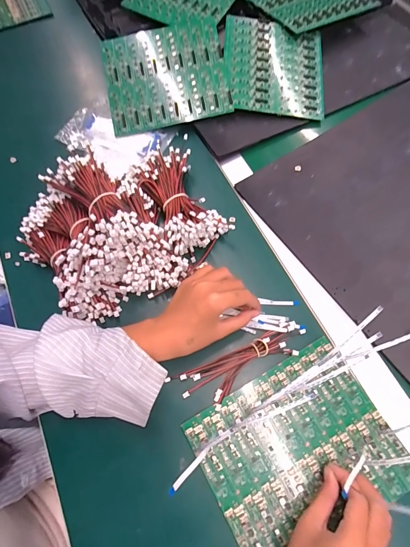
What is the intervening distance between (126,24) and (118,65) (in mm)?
179

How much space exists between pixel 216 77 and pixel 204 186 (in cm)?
17.9

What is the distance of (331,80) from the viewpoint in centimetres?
53.4

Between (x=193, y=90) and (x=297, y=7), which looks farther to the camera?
(x=297, y=7)

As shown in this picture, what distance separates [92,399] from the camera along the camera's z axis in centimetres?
32.4

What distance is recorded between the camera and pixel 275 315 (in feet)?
1.297

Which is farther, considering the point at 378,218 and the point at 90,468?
the point at 378,218

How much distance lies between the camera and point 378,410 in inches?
13.49

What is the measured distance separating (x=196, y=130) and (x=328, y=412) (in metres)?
0.443

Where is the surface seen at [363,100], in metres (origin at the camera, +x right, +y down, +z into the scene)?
(0.270, -0.295, 0.530)

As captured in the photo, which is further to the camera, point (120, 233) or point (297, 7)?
point (297, 7)

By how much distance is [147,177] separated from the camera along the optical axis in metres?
0.429

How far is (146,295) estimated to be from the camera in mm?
411

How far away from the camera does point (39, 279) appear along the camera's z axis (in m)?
0.433

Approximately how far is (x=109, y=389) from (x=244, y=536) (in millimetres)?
196

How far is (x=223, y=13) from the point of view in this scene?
61.0cm

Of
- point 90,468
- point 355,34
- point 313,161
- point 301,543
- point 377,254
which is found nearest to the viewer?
point 301,543

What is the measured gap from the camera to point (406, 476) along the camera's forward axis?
12.54 inches

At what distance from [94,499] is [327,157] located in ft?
1.774

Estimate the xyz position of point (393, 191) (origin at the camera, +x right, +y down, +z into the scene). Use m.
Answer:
(0.273, -0.119, 0.450)

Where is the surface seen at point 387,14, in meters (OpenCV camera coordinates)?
(0.334, -0.476, 0.569)

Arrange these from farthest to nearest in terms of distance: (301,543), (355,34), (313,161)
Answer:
(355,34) → (313,161) → (301,543)

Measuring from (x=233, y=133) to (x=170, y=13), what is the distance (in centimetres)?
32.0
